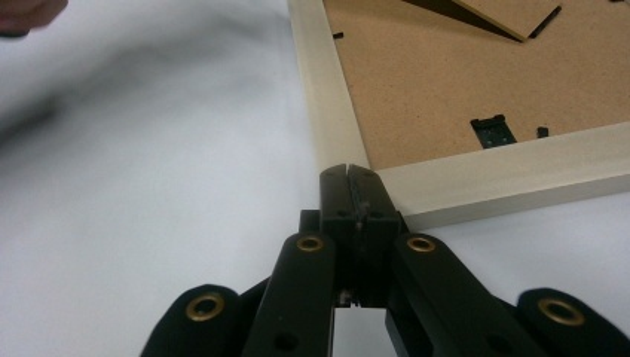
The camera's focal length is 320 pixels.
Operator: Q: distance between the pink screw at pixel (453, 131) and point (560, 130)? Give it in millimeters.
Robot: I can't spot any pink screw.
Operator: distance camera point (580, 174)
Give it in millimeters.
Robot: Close to 104 millimetres.
